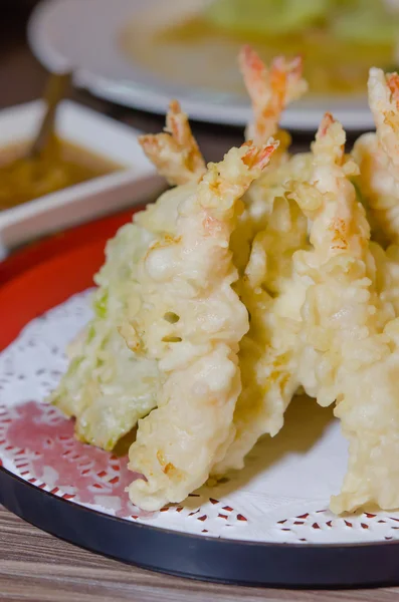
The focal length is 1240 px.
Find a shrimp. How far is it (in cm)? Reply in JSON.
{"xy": [193, 336], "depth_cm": 39.5}
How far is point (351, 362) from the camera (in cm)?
39.1
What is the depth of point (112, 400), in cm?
43.8
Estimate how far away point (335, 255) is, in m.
0.401
